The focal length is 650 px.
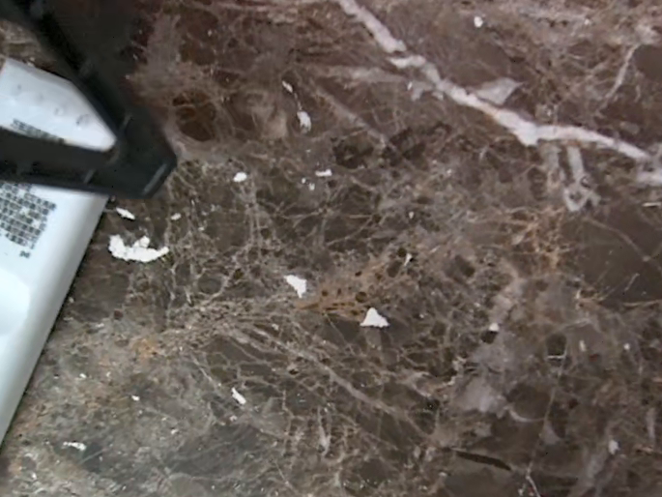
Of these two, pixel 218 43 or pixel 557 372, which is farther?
pixel 218 43

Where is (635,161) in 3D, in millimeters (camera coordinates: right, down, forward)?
(99, -24, 223)

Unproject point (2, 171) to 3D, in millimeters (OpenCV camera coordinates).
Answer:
(-74, -15, 149)

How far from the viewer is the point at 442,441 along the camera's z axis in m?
0.202

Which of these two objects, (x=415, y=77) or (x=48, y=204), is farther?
(x=415, y=77)

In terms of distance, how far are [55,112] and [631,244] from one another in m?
0.193

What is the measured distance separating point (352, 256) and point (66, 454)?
11.5 cm

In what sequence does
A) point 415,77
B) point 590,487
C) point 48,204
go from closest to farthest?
point 590,487 < point 48,204 < point 415,77

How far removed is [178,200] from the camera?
232 millimetres

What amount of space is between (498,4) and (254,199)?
105mm

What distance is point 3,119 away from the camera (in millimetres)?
225

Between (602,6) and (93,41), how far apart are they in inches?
6.85

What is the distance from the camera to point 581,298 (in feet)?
0.695

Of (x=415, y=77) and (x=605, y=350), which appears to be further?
(x=415, y=77)

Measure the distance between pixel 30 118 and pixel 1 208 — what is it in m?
0.030

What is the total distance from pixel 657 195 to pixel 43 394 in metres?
0.214

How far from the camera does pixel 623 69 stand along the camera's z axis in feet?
0.762

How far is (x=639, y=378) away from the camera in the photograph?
204mm

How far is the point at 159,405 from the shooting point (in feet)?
0.698

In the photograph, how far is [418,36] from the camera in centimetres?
24.1

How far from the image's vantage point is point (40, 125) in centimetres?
22.4

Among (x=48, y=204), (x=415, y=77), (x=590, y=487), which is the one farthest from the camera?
(x=415, y=77)

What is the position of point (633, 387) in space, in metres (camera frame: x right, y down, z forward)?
(0.095, 0.042, 0.203)
